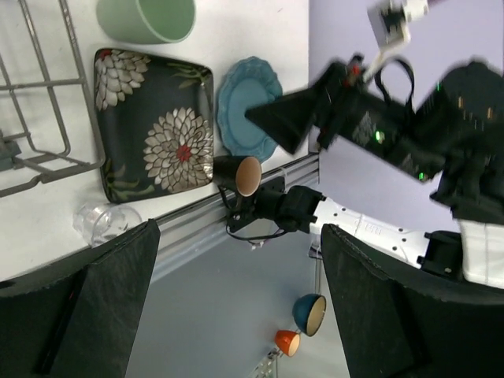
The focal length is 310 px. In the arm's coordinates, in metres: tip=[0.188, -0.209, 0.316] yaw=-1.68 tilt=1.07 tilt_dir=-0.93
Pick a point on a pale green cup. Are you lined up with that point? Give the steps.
Pale green cup: pixel (134, 21)
Spot straight below the gripper: (24, 165)
Error right in the image ≈ 0.093 m
Error up in the image ≈ 0.147 m
Image right, in the arm's axes = (cos(yaw), sin(yaw)) = (cos(-1.68), sin(-1.68)) = (-0.109, -0.994)
Image up, in the arm's axes = (-sin(yaw), cos(yaw)) = (0.994, -0.109)
Move = error right × image right + error up × image up = 0.093 × (-0.109, -0.994) + 0.147 × (0.994, -0.109) = (0.136, -0.108) m
New position = tip + move = (0.188, -0.209) + (0.136, -0.108) = (0.324, -0.317) m
Distance to move = √(0.136² + (-0.108)²) = 0.174 m
Lined up (within 0.02 m)? 0.174 ≥ 0.02, so no
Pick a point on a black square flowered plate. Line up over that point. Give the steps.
Black square flowered plate: pixel (154, 100)
Spot straight below the gripper: (24, 165)
Error right in the image ≈ 0.168 m
Error up in the image ≈ 0.073 m
Image right, in the arm's axes = (cos(yaw), sin(yaw)) = (cos(-1.68), sin(-1.68)) = (-0.109, -0.994)
Image up, in the arm's axes = (-sin(yaw), cos(yaw)) = (0.994, -0.109)
Move = error right × image right + error up × image up = 0.168 × (-0.109, -0.994) + 0.073 × (0.994, -0.109) = (0.054, -0.175) m
New position = tip + move = (0.188, -0.209) + (0.054, -0.175) = (0.242, -0.384) m
Distance to move = √(0.054² + (-0.175)²) = 0.183 m
Lined up before moving (within 0.02 m)? 0.183 ≥ 0.02, so no
